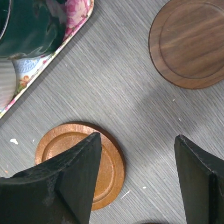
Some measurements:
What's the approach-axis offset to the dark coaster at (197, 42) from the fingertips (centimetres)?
Approx. 9.1 centimetres.
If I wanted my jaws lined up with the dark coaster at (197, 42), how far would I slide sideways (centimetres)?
Right: 5.6 centimetres.
